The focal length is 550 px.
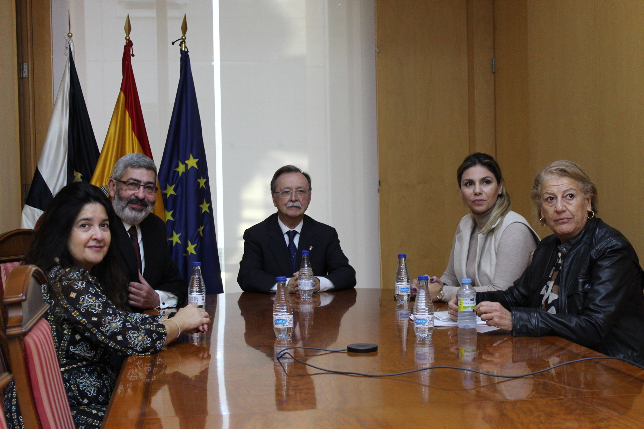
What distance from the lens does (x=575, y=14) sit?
12.1ft

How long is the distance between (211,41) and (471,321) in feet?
12.3

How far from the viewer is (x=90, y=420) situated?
5.56 feet

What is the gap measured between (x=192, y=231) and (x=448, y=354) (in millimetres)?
2655

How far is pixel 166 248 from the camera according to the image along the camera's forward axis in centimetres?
320

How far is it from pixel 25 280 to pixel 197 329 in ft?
3.34

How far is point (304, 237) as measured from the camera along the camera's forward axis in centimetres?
343

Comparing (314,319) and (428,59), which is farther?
(428,59)

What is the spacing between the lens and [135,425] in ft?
3.78

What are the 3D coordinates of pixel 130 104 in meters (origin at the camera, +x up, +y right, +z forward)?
(0.80, -1.40, 3.98)

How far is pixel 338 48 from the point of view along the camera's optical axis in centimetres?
500

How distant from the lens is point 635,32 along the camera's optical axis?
3010 mm

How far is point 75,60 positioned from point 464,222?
3.55m

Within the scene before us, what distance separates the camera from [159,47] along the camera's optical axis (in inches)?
187

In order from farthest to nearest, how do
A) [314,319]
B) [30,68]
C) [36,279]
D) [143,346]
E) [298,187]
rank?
[30,68]
[298,187]
[314,319]
[143,346]
[36,279]

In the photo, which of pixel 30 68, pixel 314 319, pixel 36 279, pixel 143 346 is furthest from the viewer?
pixel 30 68

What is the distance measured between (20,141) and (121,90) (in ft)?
3.40

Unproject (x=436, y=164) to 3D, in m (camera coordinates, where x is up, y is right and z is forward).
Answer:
(0.46, 1.05, 5.02)

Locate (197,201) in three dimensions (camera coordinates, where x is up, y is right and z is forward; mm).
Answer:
(95, -914, 4008)

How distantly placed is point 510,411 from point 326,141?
13.1ft

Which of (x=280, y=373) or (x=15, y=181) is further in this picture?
(x=15, y=181)

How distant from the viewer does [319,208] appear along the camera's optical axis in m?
4.99

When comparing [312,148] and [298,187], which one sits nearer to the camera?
[298,187]
